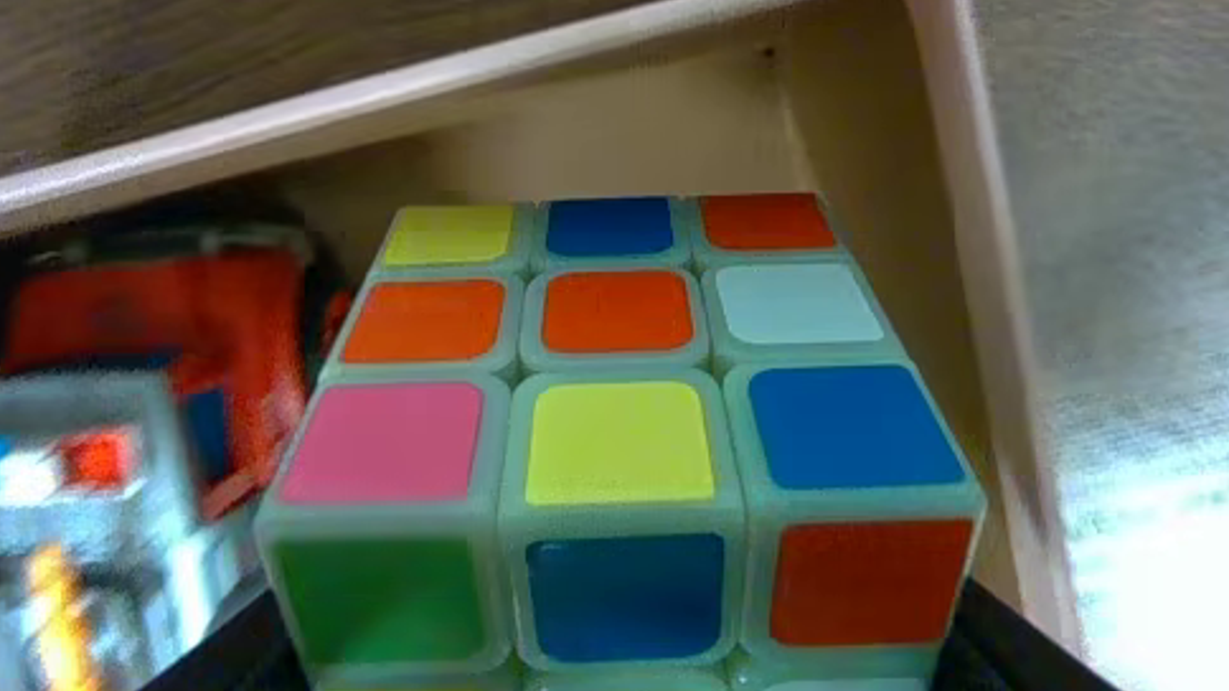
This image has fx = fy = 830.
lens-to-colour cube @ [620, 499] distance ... 63 mm
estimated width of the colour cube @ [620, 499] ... 18 mm
